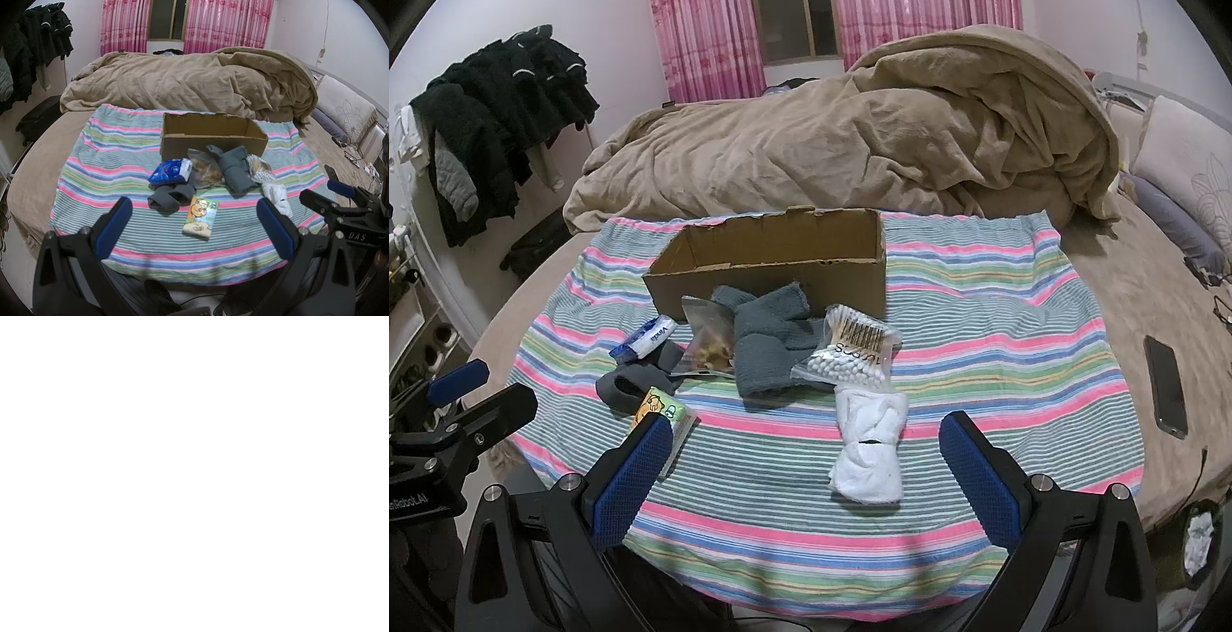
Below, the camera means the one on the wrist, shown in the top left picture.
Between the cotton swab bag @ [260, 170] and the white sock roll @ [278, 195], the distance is 7 cm.
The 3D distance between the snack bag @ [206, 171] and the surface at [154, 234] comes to 15 cm.
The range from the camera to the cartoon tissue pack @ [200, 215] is 22 cm.
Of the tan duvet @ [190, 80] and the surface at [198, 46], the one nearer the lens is the tan duvet @ [190, 80].
